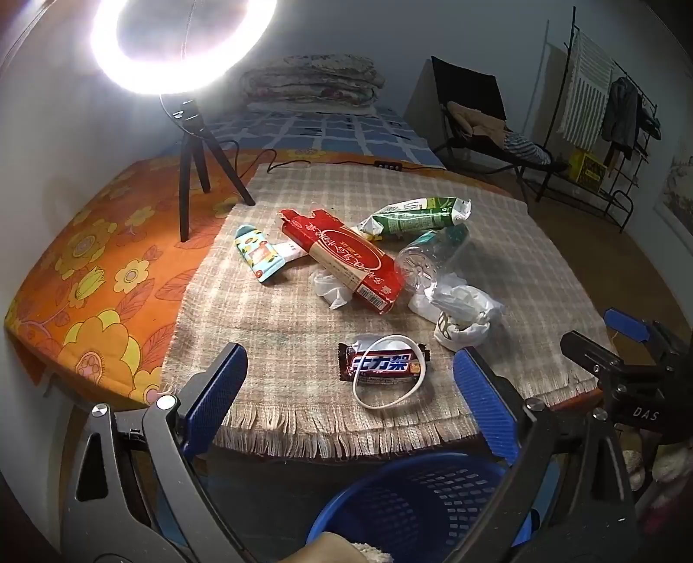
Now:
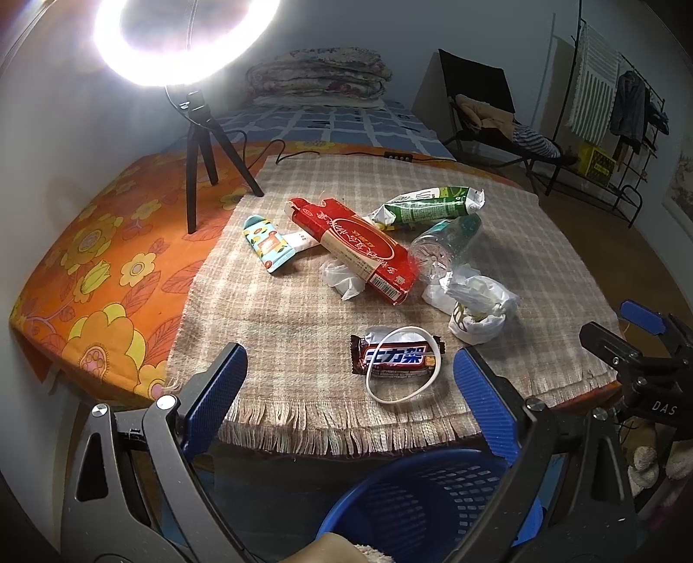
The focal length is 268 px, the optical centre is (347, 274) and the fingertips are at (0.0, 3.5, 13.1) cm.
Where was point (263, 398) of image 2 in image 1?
[255, 403]
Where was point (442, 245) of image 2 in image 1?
[427, 256]
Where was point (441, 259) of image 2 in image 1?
[426, 269]
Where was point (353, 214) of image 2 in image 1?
[341, 225]
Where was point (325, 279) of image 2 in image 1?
[313, 288]
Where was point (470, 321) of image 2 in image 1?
[454, 330]
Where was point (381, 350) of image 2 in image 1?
[367, 357]
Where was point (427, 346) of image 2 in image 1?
[412, 354]
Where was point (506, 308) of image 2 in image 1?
[490, 316]
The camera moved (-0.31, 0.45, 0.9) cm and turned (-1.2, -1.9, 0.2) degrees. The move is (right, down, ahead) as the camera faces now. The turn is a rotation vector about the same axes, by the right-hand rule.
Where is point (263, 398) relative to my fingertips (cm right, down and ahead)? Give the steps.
In image 1: (255, 403)
Lens distortion: too large to triangulate
Depth: about 19.9 cm
Right of the camera: about -7.0 cm
Down from the camera: about 10.4 cm
Offset = (right, down, depth) - fingertips = (-7.0, 10.4, 19.9) - (0.0, 3.5, 13.1) = (-7.0, 6.9, 6.8) cm
Between the fingers? no
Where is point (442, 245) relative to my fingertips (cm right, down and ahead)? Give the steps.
In image 1: (427, 256)
Lens distortion: small
With the camera's turn undone = (427, 256) rotated by (1.2, 1.9, -0.2) degrees = (437, 250)
Parallax in x = 437 - 442 = -5 px, too small to triangulate
Depth: about 24.5 cm
Right of the camera: about 9.1 cm
Down from the camera: about -2.8 cm
Offset = (right, down, depth) - fingertips = (9.1, -2.8, 24.5) - (0.0, 3.5, 13.1) = (9.1, -6.3, 11.4) cm
Between the fingers? no
